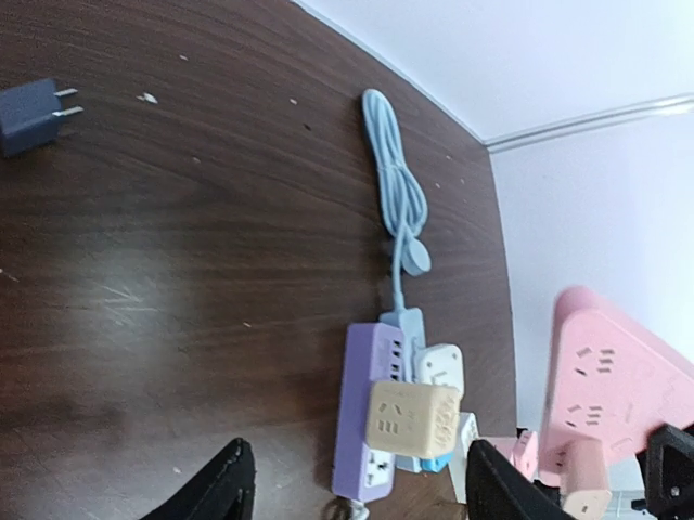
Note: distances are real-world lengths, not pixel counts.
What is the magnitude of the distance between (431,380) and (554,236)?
0.584 meters

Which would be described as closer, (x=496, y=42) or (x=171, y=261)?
(x=171, y=261)

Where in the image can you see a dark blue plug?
(29, 117)

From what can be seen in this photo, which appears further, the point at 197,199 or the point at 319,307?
the point at 319,307

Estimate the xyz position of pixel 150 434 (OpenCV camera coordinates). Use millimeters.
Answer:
(-120, 96, 175)

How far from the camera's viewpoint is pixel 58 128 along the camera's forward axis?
137 millimetres

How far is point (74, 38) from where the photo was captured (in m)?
0.151

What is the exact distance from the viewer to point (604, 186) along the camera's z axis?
2.215ft

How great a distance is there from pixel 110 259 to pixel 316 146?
0.209 metres

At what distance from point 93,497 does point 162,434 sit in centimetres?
5.9

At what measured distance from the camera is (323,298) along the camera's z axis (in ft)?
1.002

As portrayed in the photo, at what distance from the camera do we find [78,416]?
14.4 cm

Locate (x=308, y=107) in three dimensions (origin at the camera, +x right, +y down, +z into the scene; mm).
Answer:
(-46, -153, 320)

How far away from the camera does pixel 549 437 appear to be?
192mm

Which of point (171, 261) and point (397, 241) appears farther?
point (397, 241)

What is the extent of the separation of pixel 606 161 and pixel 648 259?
0.778ft

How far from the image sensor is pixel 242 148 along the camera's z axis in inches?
10.06

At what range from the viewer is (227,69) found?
24.8 cm
